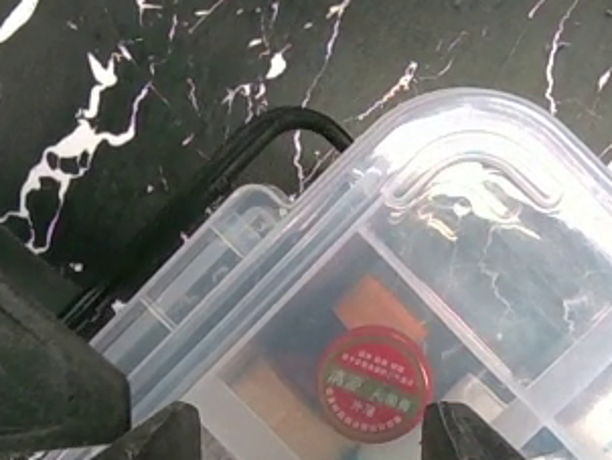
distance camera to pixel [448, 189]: 15.0 cm.
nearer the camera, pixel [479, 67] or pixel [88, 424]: Pixel [88, 424].
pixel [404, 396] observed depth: 15.9 cm.
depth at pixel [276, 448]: 16.2 cm.
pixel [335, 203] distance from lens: 15.3 cm.
